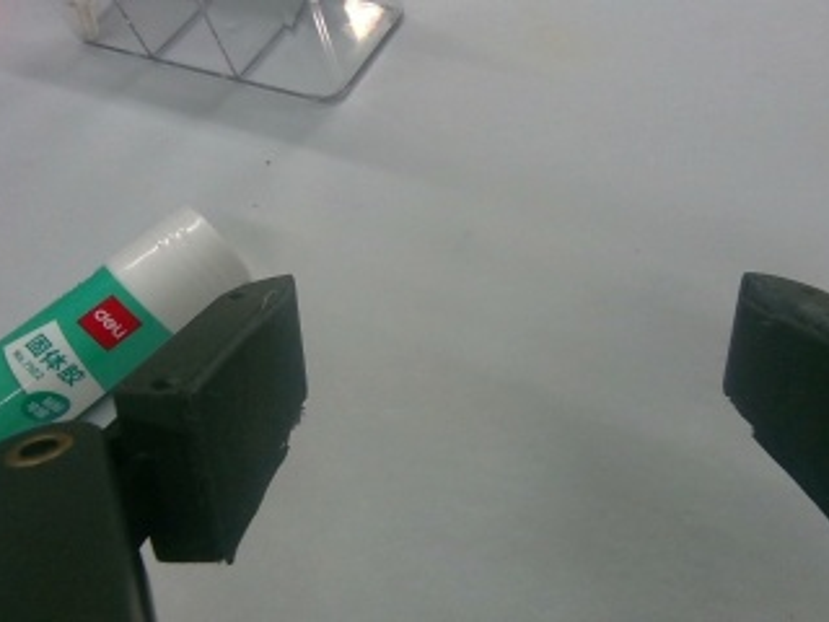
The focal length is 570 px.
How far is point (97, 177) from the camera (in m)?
0.192
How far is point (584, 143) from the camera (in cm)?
18.6
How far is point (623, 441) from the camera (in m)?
0.136
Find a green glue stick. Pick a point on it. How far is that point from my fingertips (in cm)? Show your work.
Where the fingertips would meet: pixel (520, 343), depth ≈ 11.2 cm
Green glue stick: pixel (32, 382), depth ≈ 13.0 cm
Forward = object depth - fingertip depth = 13.0 - 11.2 = 1.8 cm
Right of the fingertips ≈ -11.2 cm
Down from the fingertips ≈ 1.0 cm
Distance = √(forward² + right² + down²) = √(1.8² + (-11.2)² + 1.0²) = 11.4 cm
